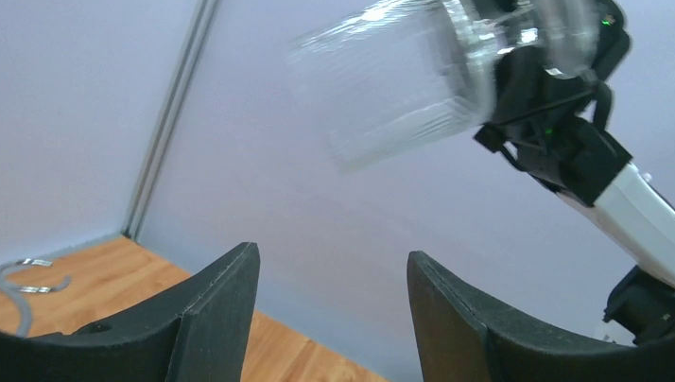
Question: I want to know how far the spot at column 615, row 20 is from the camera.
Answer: About 13.0in from the camera.

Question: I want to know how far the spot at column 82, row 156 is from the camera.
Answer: About 27.4in from the camera.

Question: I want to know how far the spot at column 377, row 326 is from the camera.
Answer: About 32.9in from the camera.

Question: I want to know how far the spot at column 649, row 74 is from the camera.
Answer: About 26.6in from the camera.

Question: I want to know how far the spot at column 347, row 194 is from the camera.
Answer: About 32.0in from the camera.

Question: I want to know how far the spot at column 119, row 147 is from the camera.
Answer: About 30.4in from the camera.

